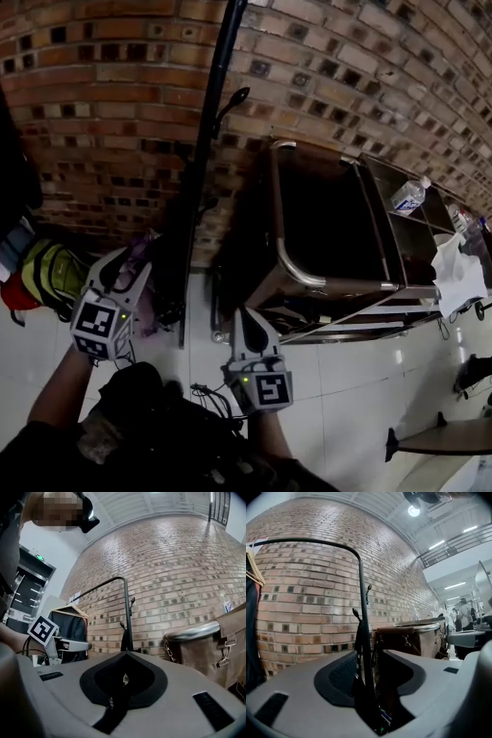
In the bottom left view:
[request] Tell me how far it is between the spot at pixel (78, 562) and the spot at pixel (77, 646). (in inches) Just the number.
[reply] 137.5
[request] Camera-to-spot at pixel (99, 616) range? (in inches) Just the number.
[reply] 33.6
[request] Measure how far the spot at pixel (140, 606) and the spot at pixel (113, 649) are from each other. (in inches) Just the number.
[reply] 19.2
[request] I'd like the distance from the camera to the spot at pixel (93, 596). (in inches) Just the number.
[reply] 40.4
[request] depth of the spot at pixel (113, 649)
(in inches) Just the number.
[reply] 26.0
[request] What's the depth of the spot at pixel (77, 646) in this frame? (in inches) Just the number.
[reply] 8.2
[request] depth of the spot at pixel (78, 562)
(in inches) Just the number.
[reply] 91.6
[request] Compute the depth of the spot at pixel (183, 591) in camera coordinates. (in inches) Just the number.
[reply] 20.0
